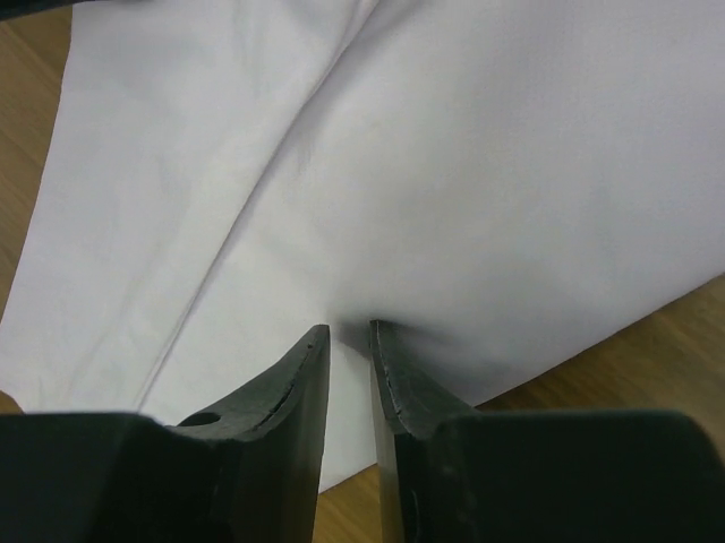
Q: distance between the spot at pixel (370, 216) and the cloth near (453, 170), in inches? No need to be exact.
Estimated: 1 inch.
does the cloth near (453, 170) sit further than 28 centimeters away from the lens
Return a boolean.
false
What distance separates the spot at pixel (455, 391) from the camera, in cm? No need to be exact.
The camera is 14 centimeters from the spot at pixel (455, 391).
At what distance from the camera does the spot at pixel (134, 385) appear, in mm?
Somewhere near 220 millimeters.
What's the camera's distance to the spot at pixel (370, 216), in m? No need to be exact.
The spot at pixel (370, 216) sits about 0.14 meters away.
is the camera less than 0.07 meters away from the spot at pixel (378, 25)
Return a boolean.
false
